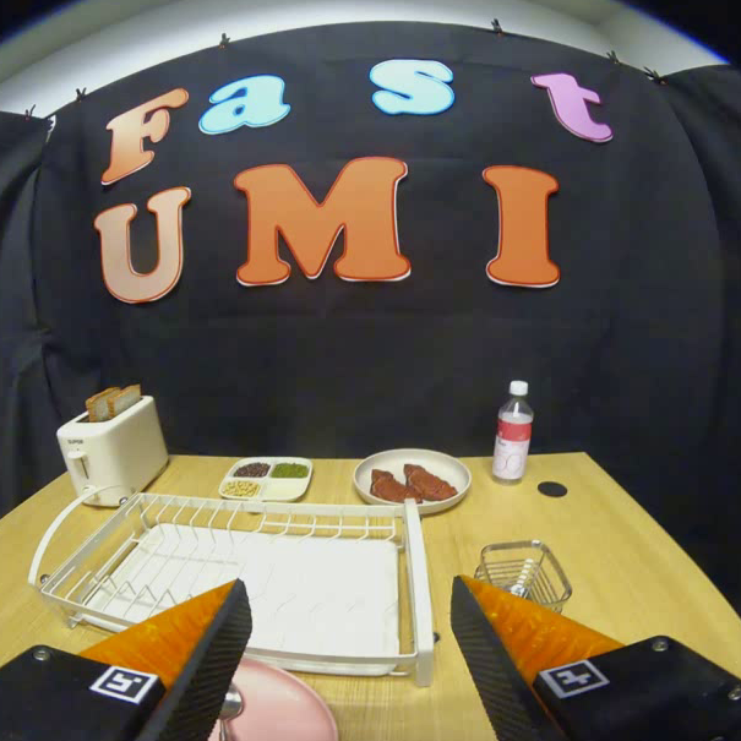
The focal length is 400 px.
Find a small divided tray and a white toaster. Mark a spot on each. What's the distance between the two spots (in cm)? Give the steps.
Small divided tray: at (267, 488), depth ≈ 61.7 cm
White toaster: at (115, 451), depth ≈ 52.6 cm
Difference in the image plane ≈ 22.8 cm
Depth difference = 61.7 − 52.6 = 9.1 cm
Total distance = √(difference in the image plane² + depth difference²) = √(22.8² + 9.1²) = 24.5 cm
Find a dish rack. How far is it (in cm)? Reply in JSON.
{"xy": [327, 561], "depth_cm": 43.3}
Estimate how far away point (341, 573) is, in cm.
41.1
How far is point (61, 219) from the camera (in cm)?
66.9
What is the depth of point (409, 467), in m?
0.671
